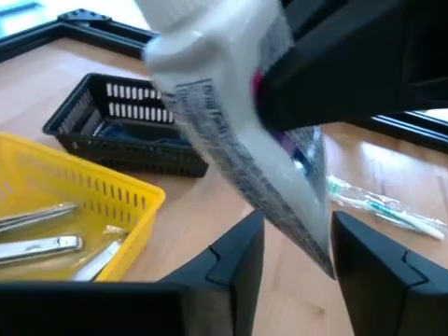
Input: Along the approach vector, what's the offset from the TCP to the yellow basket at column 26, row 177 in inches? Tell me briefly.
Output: Looks like 5.7in.
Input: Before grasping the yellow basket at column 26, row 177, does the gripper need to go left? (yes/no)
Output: yes
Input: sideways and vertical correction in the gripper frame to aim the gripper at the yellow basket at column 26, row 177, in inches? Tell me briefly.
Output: It's 8.7in to the left and 1.5in down.
